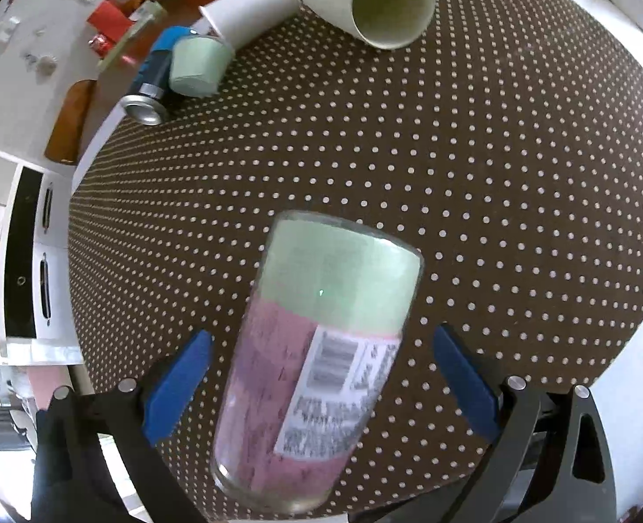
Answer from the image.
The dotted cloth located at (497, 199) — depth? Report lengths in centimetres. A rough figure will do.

~13 centimetres.

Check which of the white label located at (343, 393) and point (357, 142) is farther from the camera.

Point (357, 142).

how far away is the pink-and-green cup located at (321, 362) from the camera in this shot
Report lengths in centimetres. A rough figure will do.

~9 centimetres.

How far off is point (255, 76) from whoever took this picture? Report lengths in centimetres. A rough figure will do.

~20 centimetres.

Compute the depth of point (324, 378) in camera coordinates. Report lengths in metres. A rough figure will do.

~0.09 metres.

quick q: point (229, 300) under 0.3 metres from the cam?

Yes.

